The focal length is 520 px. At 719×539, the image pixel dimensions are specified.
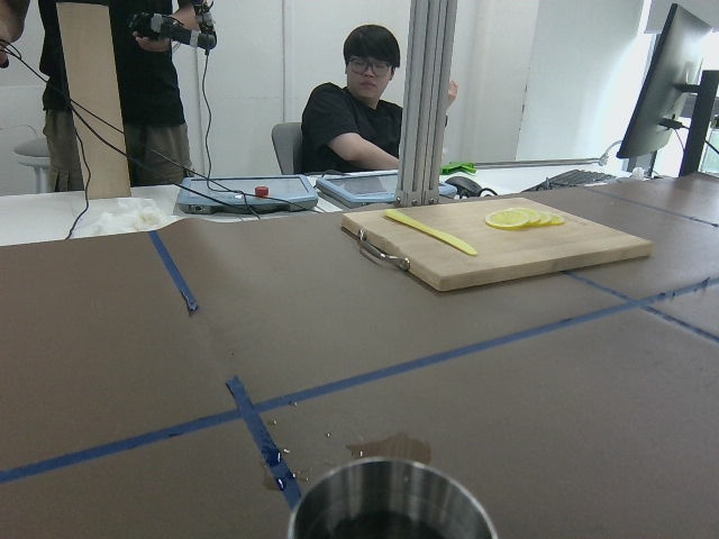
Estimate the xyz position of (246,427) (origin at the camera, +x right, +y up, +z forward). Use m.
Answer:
(-0.071, -0.097, 0.328)

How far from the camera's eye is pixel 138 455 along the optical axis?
0.987 ft

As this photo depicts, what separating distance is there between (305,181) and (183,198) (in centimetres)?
29.8

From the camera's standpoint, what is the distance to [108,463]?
29.4 cm

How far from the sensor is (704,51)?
1.289 metres

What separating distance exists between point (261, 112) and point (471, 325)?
2.355m

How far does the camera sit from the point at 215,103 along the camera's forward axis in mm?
2464

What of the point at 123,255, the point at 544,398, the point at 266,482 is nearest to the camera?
the point at 266,482

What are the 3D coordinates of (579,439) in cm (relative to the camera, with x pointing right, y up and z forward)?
(13.9, -10.6, 33.1)

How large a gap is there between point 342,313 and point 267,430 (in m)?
0.168

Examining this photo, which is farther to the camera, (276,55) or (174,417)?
(276,55)

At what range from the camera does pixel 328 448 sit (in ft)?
1.031

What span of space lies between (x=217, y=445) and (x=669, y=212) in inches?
33.69

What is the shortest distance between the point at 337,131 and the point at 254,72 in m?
1.012

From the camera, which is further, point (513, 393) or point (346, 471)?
point (513, 393)

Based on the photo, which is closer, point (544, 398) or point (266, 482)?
point (266, 482)

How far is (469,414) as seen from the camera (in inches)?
13.78

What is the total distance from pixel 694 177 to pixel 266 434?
4.002ft

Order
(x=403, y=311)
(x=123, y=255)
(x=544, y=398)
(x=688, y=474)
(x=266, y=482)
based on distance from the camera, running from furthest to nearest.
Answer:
(x=123, y=255), (x=403, y=311), (x=544, y=398), (x=688, y=474), (x=266, y=482)

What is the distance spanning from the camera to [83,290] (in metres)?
0.501

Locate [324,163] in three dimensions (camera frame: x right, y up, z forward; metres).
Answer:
(-0.123, 0.374, 1.788)

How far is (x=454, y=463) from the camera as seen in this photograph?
30.7 centimetres

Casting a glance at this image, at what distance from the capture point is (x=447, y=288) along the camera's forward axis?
528 millimetres
